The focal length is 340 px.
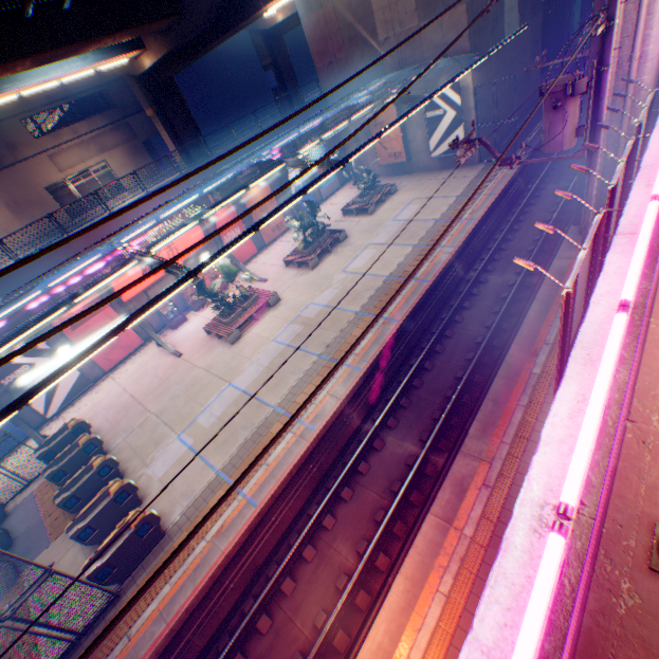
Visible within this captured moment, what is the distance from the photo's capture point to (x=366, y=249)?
21027 millimetres

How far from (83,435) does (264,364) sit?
26.4ft

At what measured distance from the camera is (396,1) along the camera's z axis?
21305mm

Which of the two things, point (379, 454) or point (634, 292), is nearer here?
point (634, 292)

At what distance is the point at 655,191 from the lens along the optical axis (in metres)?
4.48

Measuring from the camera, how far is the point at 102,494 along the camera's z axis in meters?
11.5

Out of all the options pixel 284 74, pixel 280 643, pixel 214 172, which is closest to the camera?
pixel 280 643

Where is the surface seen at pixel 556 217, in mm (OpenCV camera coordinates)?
(12464, -6147, 18413)

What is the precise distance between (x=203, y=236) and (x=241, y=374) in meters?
11.6

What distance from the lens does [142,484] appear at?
13.0m

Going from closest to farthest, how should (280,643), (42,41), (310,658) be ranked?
(310,658)
(280,643)
(42,41)

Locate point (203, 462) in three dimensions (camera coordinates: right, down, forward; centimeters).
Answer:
(-473, 502, 1279)

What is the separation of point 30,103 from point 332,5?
27.8 metres

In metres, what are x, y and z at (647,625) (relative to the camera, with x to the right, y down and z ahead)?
(1.58, 1.47, 1.65)

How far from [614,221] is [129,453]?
19015 millimetres

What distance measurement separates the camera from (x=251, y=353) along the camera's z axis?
17.0 metres

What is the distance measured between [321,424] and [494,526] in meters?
6.09

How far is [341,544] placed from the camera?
1020 cm

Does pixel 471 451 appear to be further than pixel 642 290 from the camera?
Yes

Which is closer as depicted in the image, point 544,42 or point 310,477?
point 310,477

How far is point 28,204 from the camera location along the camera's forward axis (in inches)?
1246

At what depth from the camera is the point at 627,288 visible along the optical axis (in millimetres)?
3476

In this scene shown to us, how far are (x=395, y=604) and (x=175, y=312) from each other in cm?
1951
